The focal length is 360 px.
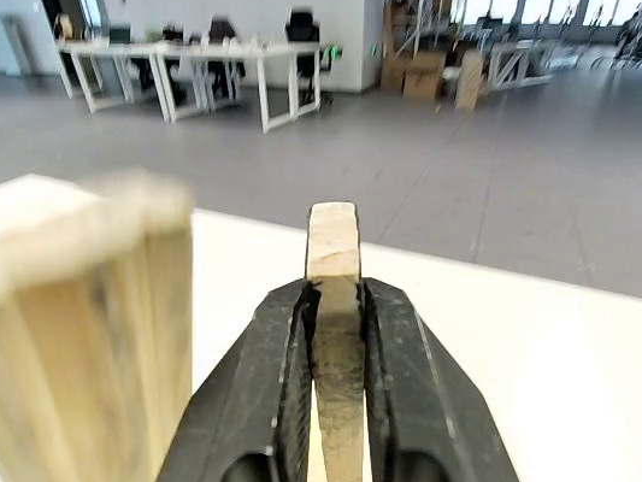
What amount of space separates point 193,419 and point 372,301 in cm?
4.1

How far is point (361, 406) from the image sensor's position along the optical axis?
9.5cm

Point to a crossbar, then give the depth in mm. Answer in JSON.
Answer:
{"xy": [331, 237], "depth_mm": 98}

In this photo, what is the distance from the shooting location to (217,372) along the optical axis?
0.226 ft

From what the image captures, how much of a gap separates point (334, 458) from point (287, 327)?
0.058m

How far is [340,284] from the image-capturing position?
3.18 inches

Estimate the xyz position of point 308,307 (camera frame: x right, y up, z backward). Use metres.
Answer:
(-0.003, -0.015, -0.081)

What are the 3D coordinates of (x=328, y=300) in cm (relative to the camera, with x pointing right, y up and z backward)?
(0.2, -1.3, -8.0)

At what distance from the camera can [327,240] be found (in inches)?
3.80

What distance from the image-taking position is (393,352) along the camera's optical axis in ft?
0.214

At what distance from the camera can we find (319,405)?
97mm

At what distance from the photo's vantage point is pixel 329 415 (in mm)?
97

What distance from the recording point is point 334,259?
0.088m
